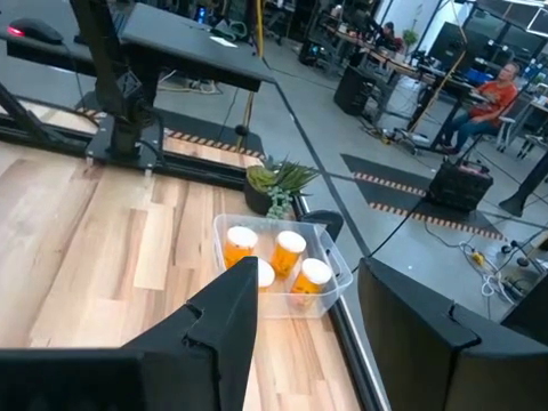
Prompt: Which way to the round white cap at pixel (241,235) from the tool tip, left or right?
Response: Hmm, left.

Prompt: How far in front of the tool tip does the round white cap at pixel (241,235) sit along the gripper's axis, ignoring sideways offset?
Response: I'd say 40.7cm.

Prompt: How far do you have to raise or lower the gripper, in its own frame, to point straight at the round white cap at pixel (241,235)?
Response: The gripper should go 17.7cm down.

